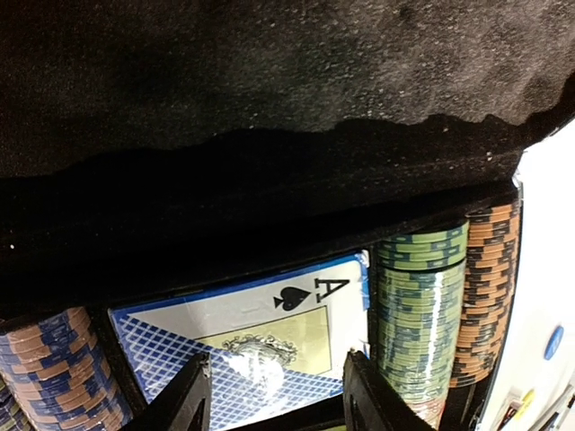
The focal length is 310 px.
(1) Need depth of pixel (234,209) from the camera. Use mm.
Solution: Close to 78 mm.
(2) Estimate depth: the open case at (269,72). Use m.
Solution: The open case at (269,72) sits about 0.058 m away.
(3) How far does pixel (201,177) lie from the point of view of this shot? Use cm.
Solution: About 7.3 cm.
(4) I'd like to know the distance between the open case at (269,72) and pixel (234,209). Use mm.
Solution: They're about 36 mm apart.
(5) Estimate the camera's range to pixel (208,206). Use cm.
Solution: The camera is 7.5 cm from pixel (208,206).
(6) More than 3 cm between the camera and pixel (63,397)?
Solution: yes
